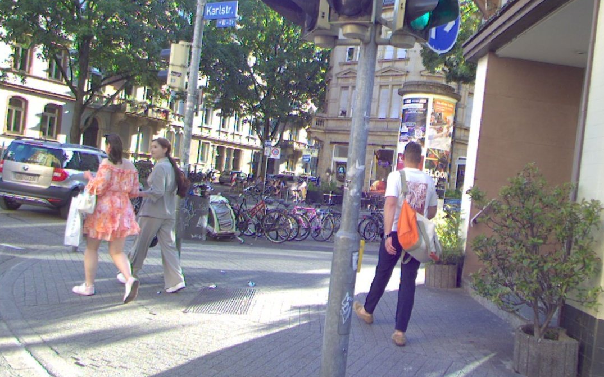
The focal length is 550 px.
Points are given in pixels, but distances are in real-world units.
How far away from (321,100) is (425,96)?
32691 millimetres

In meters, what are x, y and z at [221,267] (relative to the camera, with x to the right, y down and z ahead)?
(-1.19, 1.15, 8.53)

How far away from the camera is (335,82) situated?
37989 mm

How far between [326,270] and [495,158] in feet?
10.3

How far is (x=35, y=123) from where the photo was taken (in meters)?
38.2

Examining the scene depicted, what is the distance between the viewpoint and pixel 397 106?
3416cm

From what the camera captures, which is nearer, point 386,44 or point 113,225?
point 386,44

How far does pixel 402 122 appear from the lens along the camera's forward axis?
33.5 meters

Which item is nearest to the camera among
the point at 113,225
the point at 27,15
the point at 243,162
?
the point at 113,225

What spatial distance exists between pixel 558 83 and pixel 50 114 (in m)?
38.5

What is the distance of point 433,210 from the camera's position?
506cm

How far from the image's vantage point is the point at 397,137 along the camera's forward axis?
3381 cm

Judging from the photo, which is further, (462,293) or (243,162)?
(243,162)

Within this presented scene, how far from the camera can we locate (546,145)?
7.30 m

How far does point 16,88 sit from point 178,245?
34966mm

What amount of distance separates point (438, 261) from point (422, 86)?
9.84 meters

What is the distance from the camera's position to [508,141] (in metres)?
7.31

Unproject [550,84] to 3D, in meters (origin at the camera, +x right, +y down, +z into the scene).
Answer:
(3.40, -1.38, 7.30)

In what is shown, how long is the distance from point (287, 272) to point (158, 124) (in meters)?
41.2

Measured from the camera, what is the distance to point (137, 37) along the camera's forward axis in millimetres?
25214

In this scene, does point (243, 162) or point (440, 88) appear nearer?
point (440, 88)

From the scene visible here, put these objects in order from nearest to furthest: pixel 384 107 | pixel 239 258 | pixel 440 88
1. pixel 239 258
2. pixel 440 88
3. pixel 384 107

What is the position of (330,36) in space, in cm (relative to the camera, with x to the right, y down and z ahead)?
(18, -89, 337)
